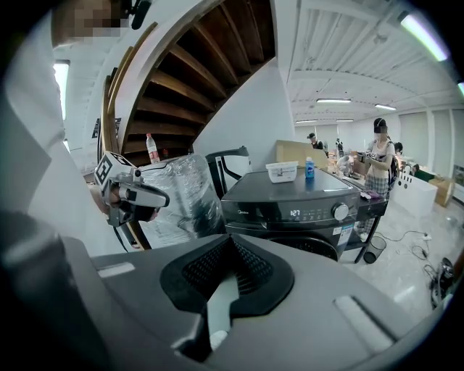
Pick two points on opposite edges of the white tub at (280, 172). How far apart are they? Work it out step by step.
Physical span ≈ 14.7 cm
Edge pixels: (268, 173), (296, 170)
Span in pixels = √((296 − 268)² + (173 − 170)²) = 28 px
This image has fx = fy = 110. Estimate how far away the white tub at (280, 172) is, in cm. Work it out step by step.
Distance = focal length × physical span / span in pixels = 110 × 14.7 / 28 = 57.8 cm
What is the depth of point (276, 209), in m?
0.387
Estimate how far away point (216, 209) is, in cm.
94.2
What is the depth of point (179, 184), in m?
0.656
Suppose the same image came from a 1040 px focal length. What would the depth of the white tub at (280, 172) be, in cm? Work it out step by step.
Distance = focal length × physical span / span in pixels = 1040 × 14.7 / 28 = 546.0 cm
